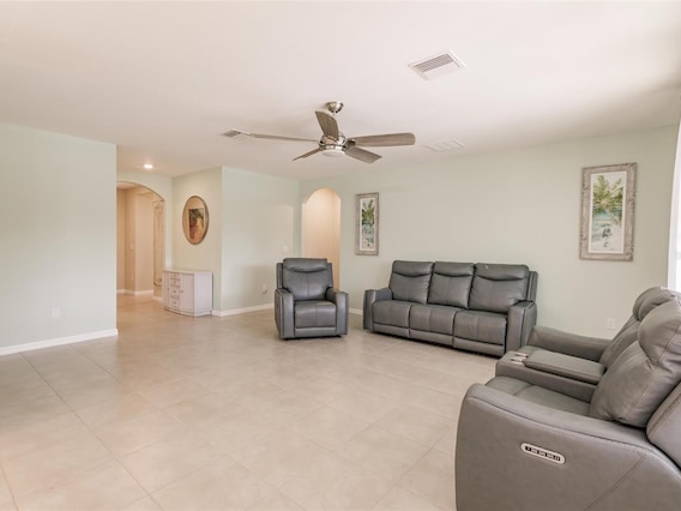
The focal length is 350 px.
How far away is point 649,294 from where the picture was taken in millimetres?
2266

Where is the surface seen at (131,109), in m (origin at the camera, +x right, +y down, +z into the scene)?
(-2.01, -1.40, 3.35)

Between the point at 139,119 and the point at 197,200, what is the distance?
3.06 metres

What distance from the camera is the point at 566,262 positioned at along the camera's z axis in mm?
4426

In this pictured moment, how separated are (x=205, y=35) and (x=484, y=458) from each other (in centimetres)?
270

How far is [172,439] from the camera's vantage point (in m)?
2.24

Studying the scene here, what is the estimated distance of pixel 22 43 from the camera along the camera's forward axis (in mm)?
2246

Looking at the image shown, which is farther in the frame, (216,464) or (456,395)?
(456,395)

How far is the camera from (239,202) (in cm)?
632

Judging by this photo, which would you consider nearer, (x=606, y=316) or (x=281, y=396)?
(x=281, y=396)

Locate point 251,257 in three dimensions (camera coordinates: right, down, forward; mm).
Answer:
(-1681, 33, 6580)

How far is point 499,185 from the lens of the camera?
4.89 meters

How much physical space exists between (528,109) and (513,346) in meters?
2.45

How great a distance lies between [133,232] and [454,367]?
761 cm

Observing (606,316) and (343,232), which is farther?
(343,232)

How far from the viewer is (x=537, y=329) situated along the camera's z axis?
2790 mm

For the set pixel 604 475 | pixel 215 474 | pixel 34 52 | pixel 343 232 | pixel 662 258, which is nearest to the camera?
pixel 604 475

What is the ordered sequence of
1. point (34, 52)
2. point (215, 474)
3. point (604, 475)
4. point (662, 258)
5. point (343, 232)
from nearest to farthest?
point (604, 475) → point (215, 474) → point (34, 52) → point (662, 258) → point (343, 232)

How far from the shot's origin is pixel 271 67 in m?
2.53

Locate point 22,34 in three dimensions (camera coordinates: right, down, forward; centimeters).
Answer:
(-197, -137, 215)

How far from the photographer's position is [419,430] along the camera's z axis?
7.96ft

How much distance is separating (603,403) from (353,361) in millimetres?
2592

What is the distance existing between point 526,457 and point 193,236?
6501 mm
